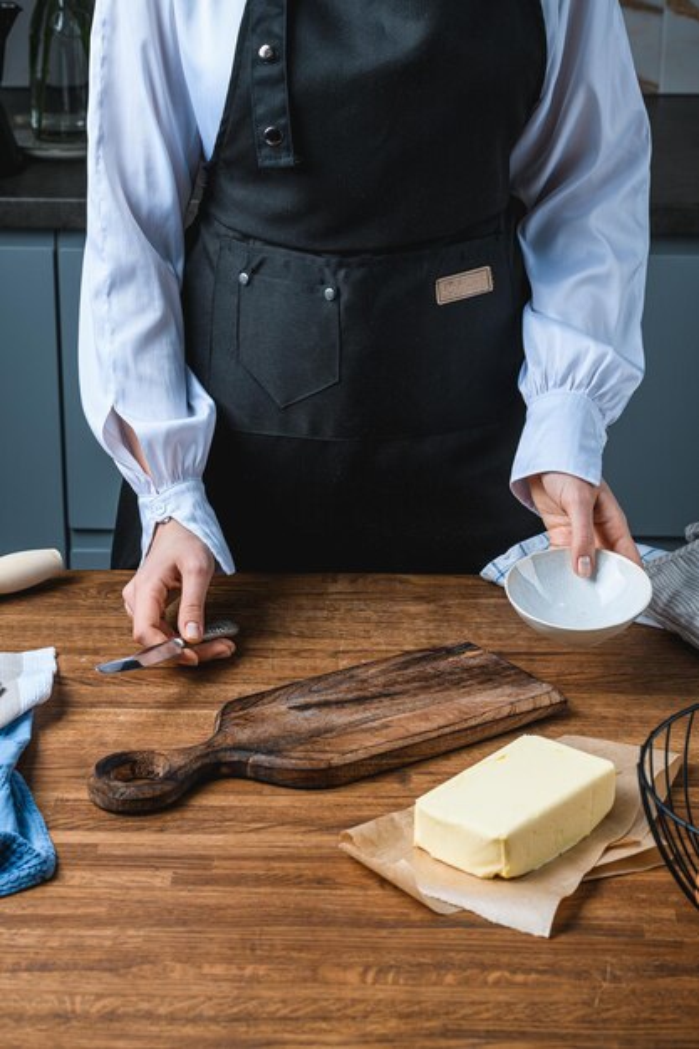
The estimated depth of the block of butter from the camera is 5 feet.
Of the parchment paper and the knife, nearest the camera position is the parchment paper.
